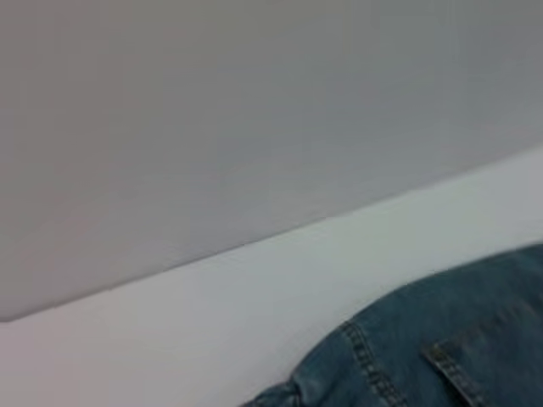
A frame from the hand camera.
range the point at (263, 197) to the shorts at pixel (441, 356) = 0.168 m
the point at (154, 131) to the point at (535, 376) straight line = 0.279 m
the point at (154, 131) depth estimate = 0.344 m
